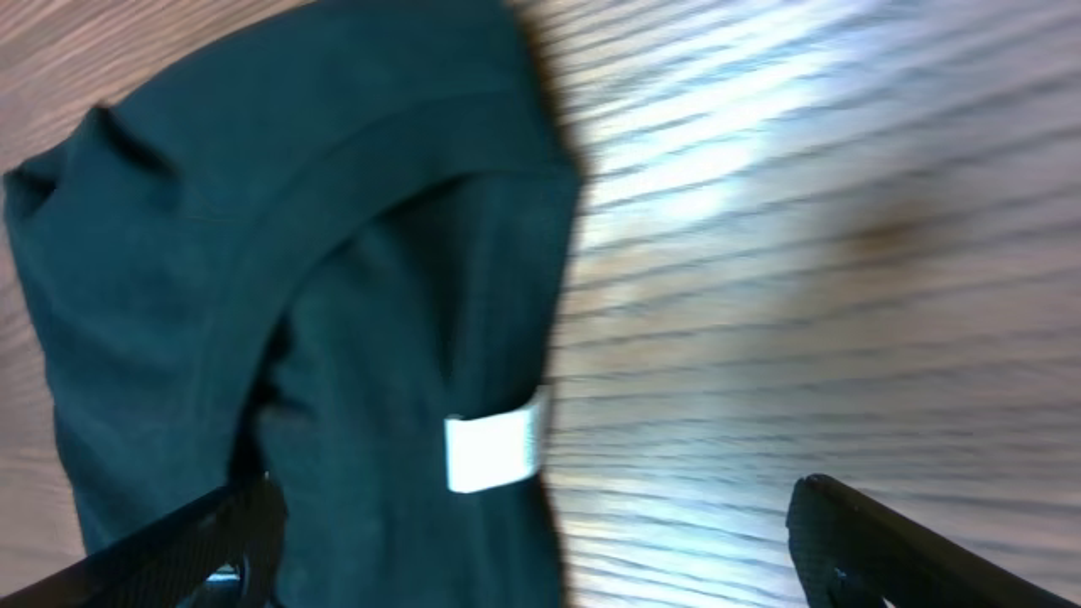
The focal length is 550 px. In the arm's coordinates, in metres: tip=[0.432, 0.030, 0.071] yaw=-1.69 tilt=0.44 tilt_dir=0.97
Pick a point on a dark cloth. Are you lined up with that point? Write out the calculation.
Dark cloth: pixel (374, 281)
Where the gripper would land: (636, 362)
Gap right in the image ≈ -0.082 m
Gap up in the image ≈ 0.021 m
Image right, in the arm's axes = (cos(yaw), sin(yaw)) = (cos(-1.69), sin(-1.69)) = (-0.119, -0.993)
Image up, in the arm's axes = (-sin(yaw), cos(yaw)) = (0.993, -0.119)
Move = gap right * image right + gap up * image up = -0.082 * (-0.119, -0.993) + 0.021 * (0.993, -0.119) = (0.031, 0.079) m
Goal = tip + move = (0.432, 0.030) + (0.031, 0.079) = (0.463, 0.109) m
Length of the move = sqrt(0.031^2 + 0.079^2) = 0.085 m
Lined up (within 0.02 m)? 0.085 >= 0.02, so no
